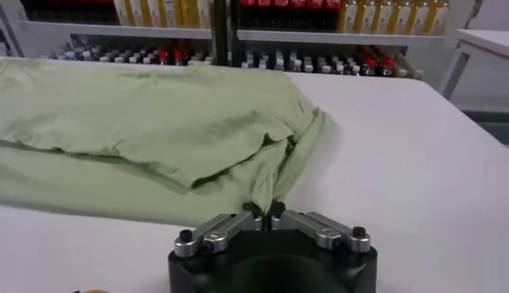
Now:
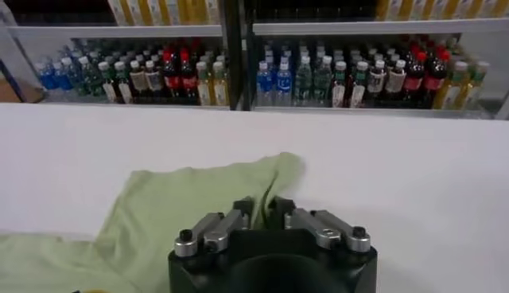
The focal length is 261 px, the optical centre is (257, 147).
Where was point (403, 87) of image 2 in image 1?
hidden
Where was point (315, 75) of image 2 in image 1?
hidden
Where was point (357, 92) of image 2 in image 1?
hidden
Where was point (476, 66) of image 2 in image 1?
[414, 73]
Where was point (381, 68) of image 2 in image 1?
[340, 71]
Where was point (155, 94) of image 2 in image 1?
hidden
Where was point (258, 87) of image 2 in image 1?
hidden
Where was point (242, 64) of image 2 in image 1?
[227, 63]
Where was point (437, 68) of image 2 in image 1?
[385, 73]
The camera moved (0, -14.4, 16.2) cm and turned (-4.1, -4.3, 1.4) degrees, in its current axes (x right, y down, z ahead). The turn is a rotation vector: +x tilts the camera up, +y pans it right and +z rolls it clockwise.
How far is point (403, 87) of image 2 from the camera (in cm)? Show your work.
In image 1: hidden, so can't triangulate
Depth: about 101.7 cm
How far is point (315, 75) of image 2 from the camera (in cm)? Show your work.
In image 1: hidden, so can't triangulate
Depth: about 100.9 cm
